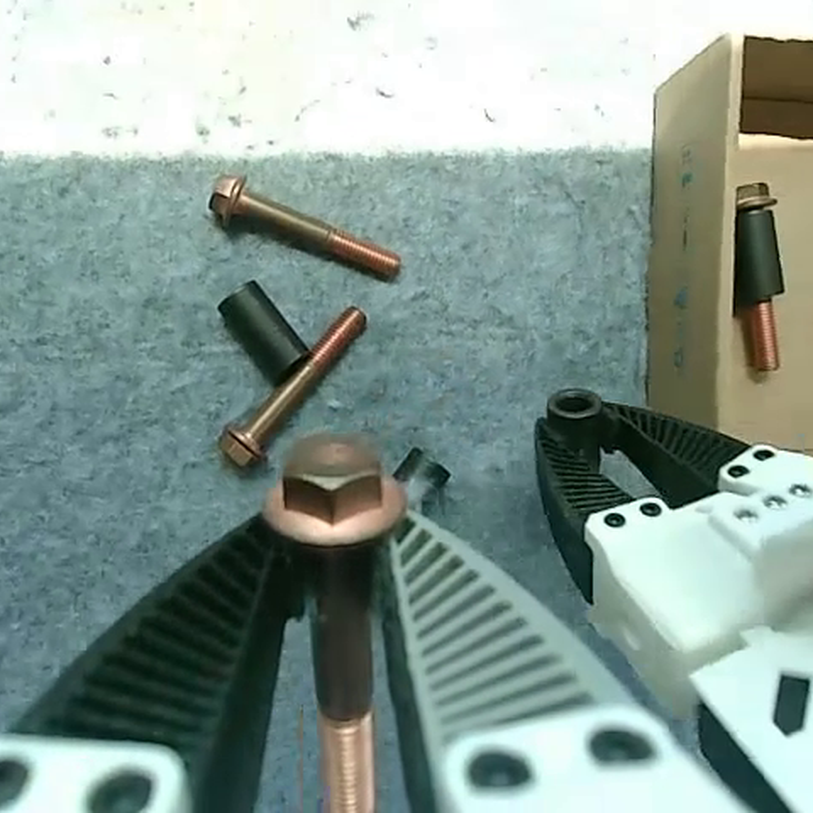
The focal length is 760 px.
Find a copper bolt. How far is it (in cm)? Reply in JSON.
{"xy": [231, 199], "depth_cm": 28.4}
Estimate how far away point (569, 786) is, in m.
0.070
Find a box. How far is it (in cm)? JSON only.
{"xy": [788, 114], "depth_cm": 30.9}
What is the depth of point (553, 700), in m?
0.082
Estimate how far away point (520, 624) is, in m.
0.094
